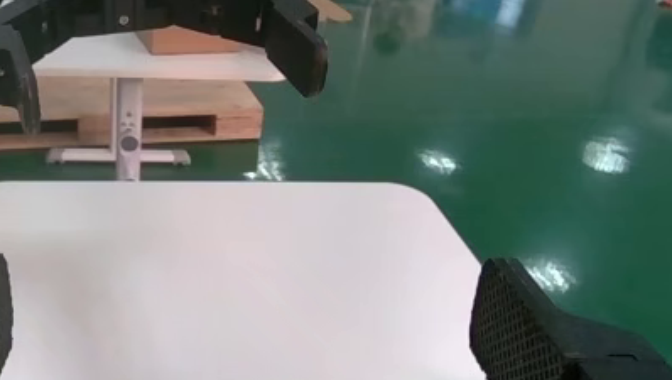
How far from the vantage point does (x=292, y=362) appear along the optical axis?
0.666 m

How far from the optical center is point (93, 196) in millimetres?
875

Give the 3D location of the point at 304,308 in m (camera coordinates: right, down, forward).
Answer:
(-0.033, 0.118, 0.737)

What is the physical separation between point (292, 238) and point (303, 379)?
0.731 feet

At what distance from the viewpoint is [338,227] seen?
0.871 m

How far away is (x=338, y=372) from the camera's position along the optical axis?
66.3 cm

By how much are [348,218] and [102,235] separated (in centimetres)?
29.1

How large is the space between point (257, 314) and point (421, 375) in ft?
0.540

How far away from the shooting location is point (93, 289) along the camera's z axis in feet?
2.372

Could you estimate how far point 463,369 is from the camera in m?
0.691

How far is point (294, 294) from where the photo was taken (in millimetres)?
753

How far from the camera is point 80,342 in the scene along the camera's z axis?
0.655 metres

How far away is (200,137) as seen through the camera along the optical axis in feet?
8.946

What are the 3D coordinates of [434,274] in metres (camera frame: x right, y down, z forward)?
(0.102, 0.091, 0.816)

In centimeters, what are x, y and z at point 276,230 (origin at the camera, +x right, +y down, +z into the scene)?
(-7.1, 4.7, 85.3)
